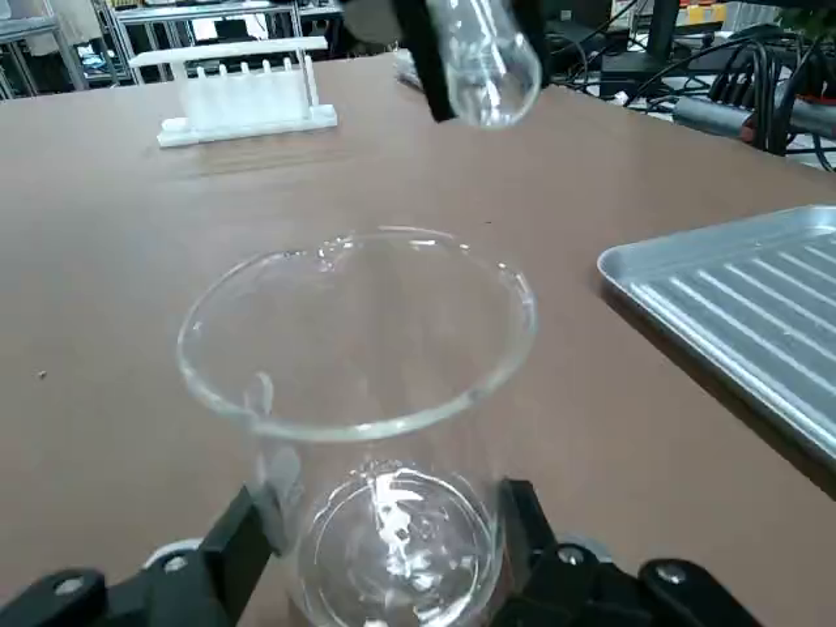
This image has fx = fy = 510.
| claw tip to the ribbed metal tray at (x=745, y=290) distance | 24 cm |
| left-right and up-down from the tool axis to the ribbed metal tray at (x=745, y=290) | right by 19 cm, up by 5 cm |
